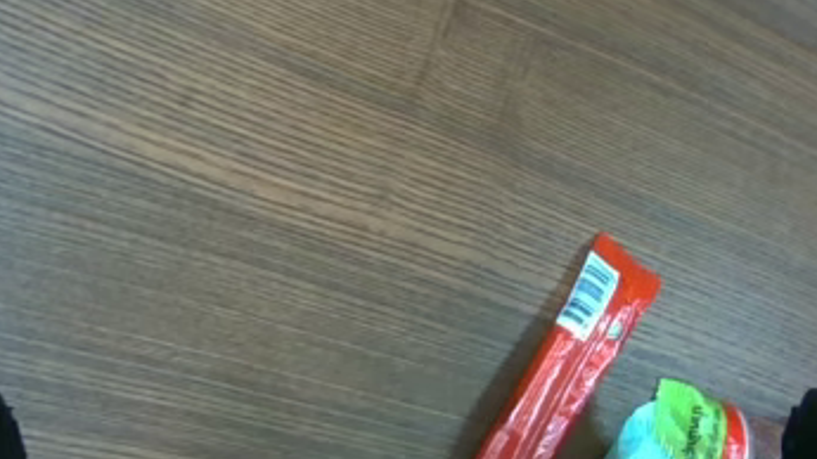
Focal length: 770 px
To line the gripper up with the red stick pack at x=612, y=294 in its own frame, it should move 83 millimetres right and 110 millimetres down.
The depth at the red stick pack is 307 millimetres.
